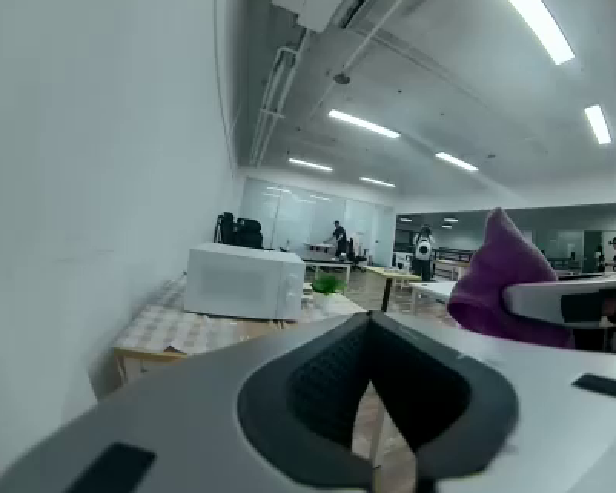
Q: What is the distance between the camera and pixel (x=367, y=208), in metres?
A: Roughly 5.515 m from the viewpoint.
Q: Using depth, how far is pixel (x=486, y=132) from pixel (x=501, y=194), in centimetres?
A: The distance is about 203.5 cm.
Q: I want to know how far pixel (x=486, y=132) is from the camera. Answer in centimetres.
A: Close to 315.3 cm.
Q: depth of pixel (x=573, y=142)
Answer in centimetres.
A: It's roughly 217.1 cm from the lens.
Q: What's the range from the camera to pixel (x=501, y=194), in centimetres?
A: Its depth is about 430.6 cm.
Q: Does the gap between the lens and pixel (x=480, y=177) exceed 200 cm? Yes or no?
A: yes
